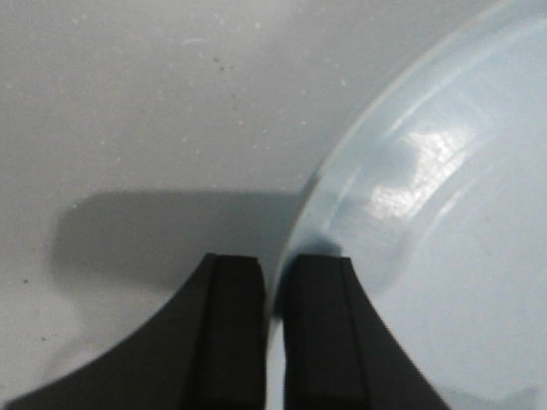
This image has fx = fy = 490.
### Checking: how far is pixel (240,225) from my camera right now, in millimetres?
~120 mm

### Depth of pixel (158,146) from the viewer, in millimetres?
~110 mm

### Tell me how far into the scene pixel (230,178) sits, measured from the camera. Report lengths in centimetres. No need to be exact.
~11 cm

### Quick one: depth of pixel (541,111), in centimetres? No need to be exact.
~12 cm

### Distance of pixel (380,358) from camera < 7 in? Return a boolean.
true

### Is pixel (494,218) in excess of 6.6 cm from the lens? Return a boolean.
true

